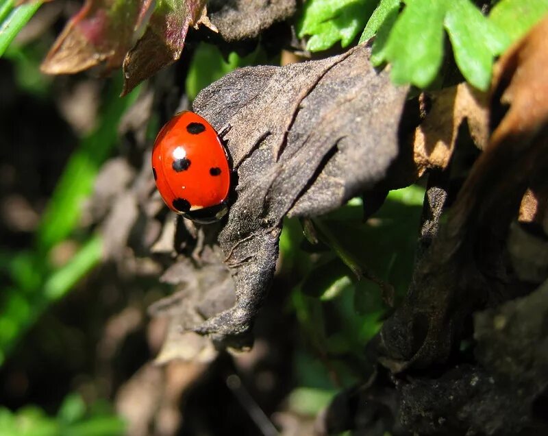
- To pick up the decaying leaf fragment near [294, 156], how wide is it across? Tell me briefly.
- Roughly 1.1 centimeters.
- How far back from the lens is the ladybug near [192, 168]? Tell me briefly.
- I'd estimate 6.9 centimeters.
- please estimate depth for the decaying leaf fragment near [294, 156]
Tell me briefly.
- That's 5.9 centimeters.
- How long is the decaying leaf fragment near [294, 156] from one end to the other? Tell me briefly.
- around 1.9 centimeters
